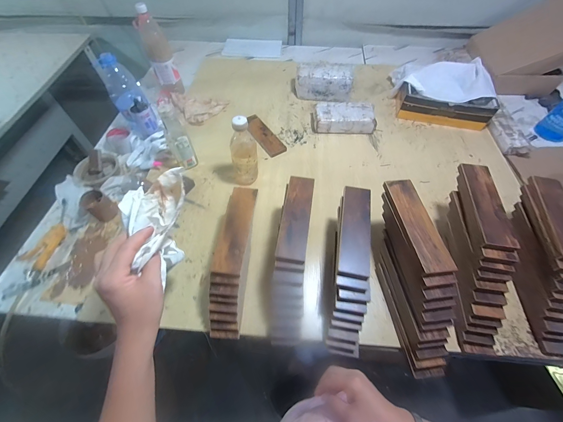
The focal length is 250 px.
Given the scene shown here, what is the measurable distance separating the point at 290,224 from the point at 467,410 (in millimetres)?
1459

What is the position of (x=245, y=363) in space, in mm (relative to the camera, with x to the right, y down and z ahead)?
(-184, 781, 1271)

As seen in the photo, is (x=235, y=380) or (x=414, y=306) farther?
(x=235, y=380)

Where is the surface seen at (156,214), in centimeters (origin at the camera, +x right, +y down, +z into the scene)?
(-18.0, 0.5, 35.8)

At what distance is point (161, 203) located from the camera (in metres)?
0.36

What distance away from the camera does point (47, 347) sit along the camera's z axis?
1336 millimetres

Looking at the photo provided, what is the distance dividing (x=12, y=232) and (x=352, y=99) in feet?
6.86

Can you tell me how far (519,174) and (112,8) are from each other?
1.95 metres

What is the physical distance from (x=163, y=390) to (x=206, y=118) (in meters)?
1.21

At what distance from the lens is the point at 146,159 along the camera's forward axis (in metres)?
0.83

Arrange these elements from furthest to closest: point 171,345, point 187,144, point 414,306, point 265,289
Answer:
point 171,345 → point 187,144 → point 265,289 → point 414,306

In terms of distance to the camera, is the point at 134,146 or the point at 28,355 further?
the point at 28,355

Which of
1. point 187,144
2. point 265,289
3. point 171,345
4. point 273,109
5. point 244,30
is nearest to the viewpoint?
point 265,289

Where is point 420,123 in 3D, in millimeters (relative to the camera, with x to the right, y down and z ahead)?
(530, -334, 952)

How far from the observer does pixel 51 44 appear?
1.27 m

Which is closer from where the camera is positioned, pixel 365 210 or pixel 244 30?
pixel 365 210

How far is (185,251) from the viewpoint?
25.65 inches

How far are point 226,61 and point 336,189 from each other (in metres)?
0.88

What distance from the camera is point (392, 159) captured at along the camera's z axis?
84.6cm

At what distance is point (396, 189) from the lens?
550 mm

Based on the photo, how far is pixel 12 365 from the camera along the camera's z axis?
1.21m

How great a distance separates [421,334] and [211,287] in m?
0.42

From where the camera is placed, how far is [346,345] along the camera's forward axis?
0.51 m
